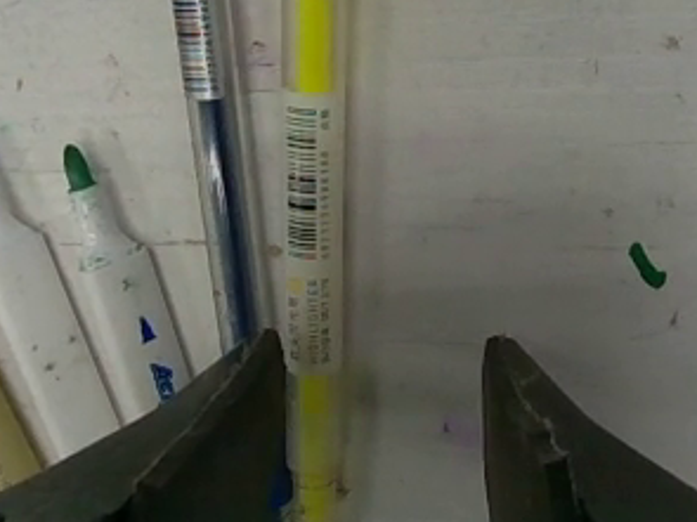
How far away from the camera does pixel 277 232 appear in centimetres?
15.8

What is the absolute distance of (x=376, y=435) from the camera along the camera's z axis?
6.65 inches

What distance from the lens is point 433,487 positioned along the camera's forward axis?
170 mm

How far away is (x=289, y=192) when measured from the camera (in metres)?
0.149

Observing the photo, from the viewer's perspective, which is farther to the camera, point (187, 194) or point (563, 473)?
point (187, 194)

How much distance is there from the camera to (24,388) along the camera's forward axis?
0.191 meters

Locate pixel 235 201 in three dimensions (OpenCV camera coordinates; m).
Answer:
(-0.018, -0.010, 0.155)

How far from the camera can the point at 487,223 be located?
0.147 meters

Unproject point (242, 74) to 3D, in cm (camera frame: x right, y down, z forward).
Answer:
(-1.7, -3.0, 15.0)

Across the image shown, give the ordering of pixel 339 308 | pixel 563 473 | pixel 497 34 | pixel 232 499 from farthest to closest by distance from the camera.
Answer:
pixel 339 308 → pixel 497 34 → pixel 232 499 → pixel 563 473

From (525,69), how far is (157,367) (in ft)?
0.274

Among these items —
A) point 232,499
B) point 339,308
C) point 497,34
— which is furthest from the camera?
point 339,308

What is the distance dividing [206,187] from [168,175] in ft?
0.034

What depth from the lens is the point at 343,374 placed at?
0.166 metres

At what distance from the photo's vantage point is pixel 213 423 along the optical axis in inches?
4.18

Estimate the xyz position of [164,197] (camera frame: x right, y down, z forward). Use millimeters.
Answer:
(-32, -11, 163)

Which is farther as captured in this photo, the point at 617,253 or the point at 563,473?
the point at 617,253

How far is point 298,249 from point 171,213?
0.027 meters

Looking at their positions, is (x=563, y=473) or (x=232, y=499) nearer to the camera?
(x=563, y=473)

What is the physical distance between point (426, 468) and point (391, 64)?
74mm

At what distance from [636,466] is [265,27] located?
0.089m

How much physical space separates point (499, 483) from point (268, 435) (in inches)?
1.40

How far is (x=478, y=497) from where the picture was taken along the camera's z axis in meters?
0.168
